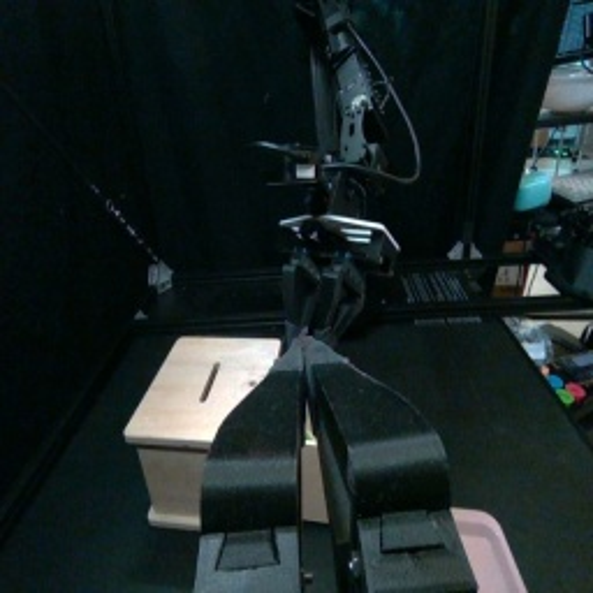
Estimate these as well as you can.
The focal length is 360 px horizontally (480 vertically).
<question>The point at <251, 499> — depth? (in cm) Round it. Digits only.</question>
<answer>7</answer>
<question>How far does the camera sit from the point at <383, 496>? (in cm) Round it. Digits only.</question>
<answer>7</answer>
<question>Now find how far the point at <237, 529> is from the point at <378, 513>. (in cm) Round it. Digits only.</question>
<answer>3</answer>
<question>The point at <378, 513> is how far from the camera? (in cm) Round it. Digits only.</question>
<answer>7</answer>
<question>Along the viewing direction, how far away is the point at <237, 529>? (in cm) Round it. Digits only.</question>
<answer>7</answer>
